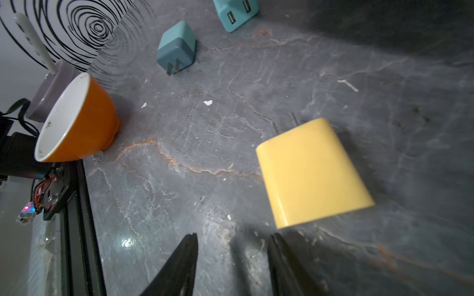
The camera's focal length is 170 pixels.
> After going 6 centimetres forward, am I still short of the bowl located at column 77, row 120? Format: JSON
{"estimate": true}
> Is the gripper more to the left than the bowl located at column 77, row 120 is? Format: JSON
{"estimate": false}
